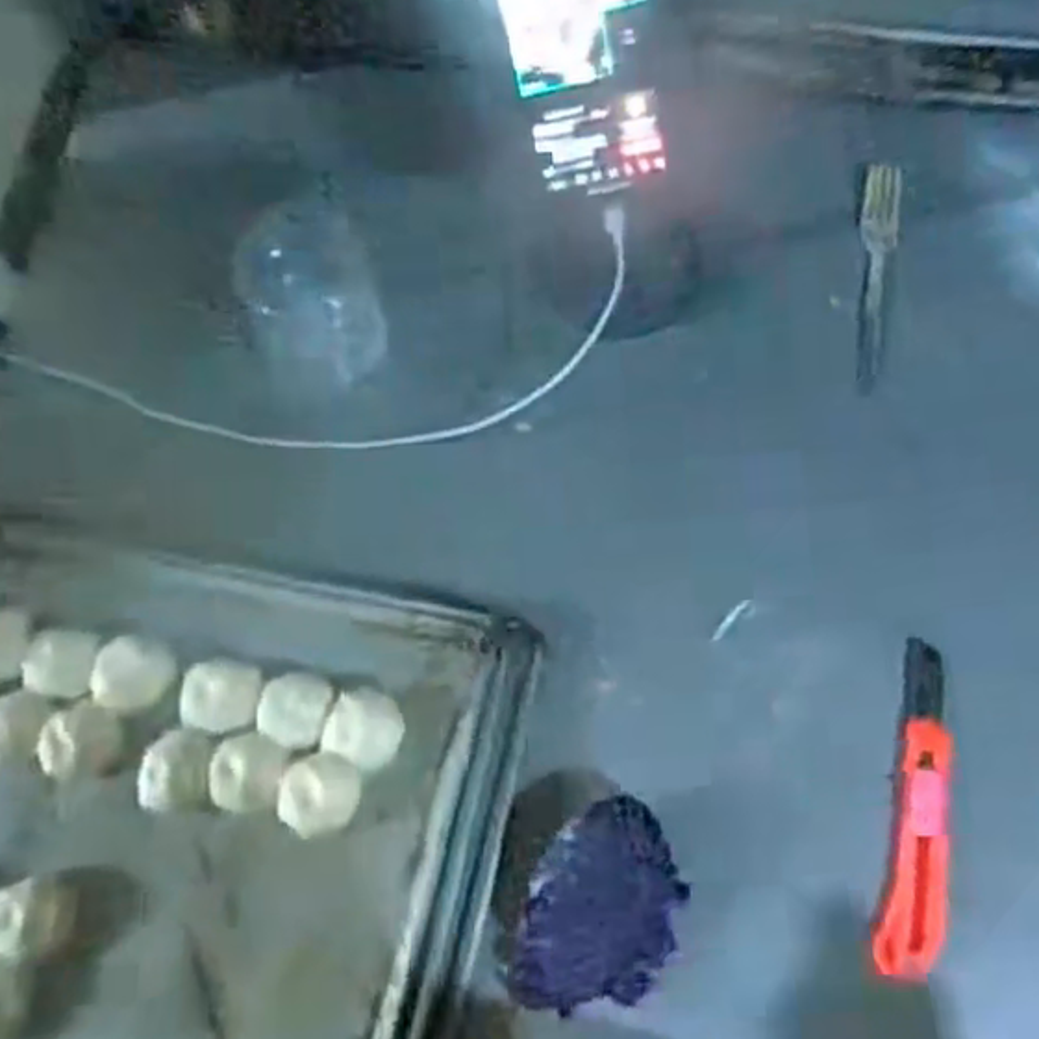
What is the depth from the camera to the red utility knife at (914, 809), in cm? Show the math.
Edges: (940, 652), (901, 982)
Real size across the line of sight ≈ 18.1 cm
Apparent size = √((940 - 901)² + (982 - 652)²) = 332 px
Focal length ≈ 1120 px
Depth = focal length · real size / apparent size = 1120 · 18.1 / 332 = 61.1 cm
